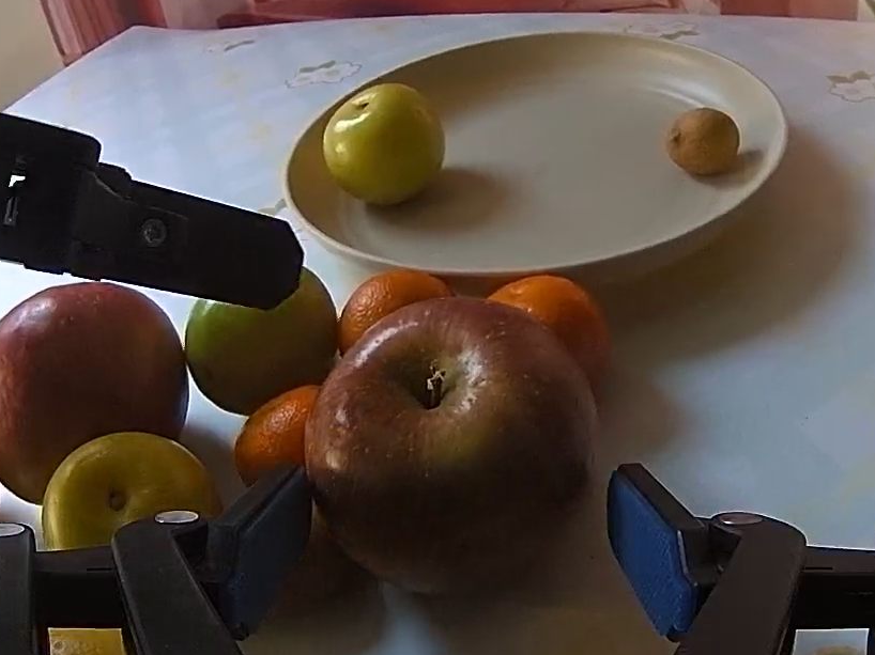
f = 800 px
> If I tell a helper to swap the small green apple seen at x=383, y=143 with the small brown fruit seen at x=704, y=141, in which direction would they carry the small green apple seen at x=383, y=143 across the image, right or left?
Right.
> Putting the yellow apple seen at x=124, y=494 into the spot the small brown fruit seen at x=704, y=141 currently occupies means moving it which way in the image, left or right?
Right.
